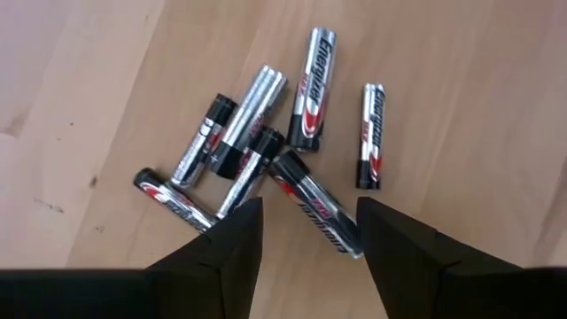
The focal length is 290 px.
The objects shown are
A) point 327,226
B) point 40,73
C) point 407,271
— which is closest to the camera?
point 407,271

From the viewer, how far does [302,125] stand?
0.12m

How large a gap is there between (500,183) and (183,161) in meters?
0.13

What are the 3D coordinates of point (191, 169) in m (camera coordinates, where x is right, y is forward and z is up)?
(-0.040, 0.121, -0.003)

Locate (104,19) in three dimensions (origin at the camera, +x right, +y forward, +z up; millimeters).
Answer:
(-88, 137, 69)

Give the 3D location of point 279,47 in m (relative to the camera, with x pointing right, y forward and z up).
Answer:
(-0.003, 0.130, 0.052)

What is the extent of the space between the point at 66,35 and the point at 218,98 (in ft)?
0.28

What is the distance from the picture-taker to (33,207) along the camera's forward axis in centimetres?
13.3

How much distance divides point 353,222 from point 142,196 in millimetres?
94

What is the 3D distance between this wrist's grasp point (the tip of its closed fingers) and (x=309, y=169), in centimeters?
2.2

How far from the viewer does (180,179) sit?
12.1 cm

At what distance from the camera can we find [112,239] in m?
0.13

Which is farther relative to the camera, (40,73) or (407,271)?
(40,73)

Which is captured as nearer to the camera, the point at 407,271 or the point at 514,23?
the point at 407,271

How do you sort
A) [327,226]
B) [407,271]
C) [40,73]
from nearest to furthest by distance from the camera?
[407,271], [327,226], [40,73]

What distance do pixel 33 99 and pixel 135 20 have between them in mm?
62

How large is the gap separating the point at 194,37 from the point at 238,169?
67 mm

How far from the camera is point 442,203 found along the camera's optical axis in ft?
0.39

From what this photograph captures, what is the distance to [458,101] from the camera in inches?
4.81

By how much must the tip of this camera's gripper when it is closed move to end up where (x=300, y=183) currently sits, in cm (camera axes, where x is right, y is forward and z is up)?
(-0.4, 0.5, 1.1)

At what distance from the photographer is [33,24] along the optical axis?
0.457 ft

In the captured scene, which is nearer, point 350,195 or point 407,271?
point 407,271

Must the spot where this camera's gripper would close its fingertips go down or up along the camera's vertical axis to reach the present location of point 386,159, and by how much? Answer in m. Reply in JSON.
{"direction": "up", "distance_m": 0.020}

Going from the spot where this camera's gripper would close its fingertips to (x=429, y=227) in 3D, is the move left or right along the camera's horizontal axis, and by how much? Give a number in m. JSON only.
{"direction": "right", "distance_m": 0.029}

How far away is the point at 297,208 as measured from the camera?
0.408 feet

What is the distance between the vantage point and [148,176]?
122 mm

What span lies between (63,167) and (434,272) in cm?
15.6
